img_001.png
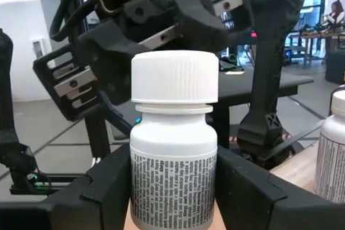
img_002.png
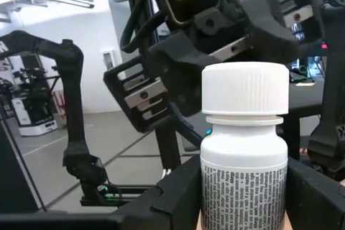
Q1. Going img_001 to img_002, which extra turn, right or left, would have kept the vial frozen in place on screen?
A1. Right.

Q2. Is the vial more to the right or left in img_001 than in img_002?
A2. Left.

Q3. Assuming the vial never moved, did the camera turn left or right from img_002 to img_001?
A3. Right.

